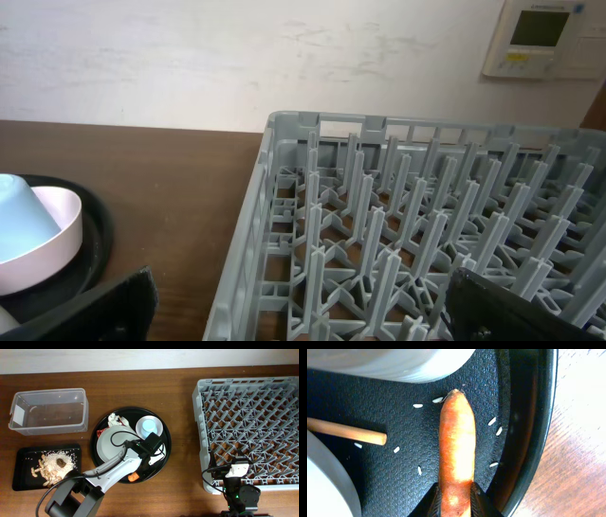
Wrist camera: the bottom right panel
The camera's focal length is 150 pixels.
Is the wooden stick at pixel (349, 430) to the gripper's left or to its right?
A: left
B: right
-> A
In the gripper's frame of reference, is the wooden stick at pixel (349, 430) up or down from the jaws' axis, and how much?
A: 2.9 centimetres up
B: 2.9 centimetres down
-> A
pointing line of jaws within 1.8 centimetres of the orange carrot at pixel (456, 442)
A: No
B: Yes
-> A
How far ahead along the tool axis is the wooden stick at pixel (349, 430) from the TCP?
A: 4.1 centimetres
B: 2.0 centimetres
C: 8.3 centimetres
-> B
